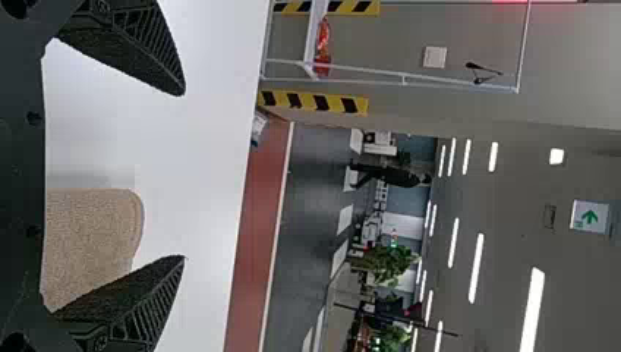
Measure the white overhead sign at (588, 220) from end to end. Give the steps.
True size ≈ 22.7 cm
Endpoints: (587, 231), (591, 202)
Size in pixels = √((591 - 587)² + (231 - 202)²) = 29 px
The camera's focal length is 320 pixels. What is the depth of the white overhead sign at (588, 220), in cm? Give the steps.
Distance from the camera = focal length × true size / size in pixels = 320 × 22.7 / 29 = 250.5 cm
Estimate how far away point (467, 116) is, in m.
1.847
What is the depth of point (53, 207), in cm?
21.3
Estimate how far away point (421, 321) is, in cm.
599.4
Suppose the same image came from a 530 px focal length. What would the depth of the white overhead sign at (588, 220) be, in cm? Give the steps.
Distance from the camera = focal length × true size / size in pixels = 530 × 22.7 / 29 = 414.9 cm
